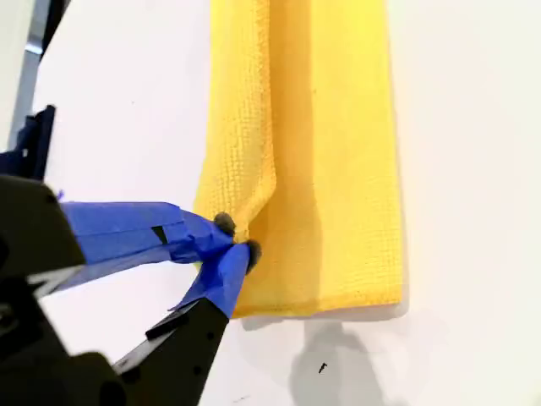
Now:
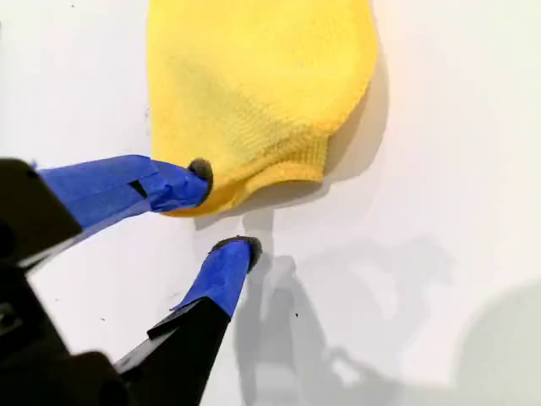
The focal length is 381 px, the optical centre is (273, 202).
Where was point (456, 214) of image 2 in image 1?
out of view
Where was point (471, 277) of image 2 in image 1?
out of view
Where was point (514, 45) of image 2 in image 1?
out of view
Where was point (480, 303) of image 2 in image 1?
out of view
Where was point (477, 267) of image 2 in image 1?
out of view
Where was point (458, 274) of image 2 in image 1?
out of view
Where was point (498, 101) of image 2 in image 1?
out of view
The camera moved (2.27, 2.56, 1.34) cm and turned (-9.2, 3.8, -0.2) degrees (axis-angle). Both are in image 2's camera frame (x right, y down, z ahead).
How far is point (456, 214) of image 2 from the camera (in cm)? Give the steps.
In image 1: out of view, so can't triangulate
Depth by eye ≈ 11.7 cm
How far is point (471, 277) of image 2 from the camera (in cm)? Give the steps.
In image 1: out of view, so can't triangulate
Depth by eye ≈ 11.3 cm
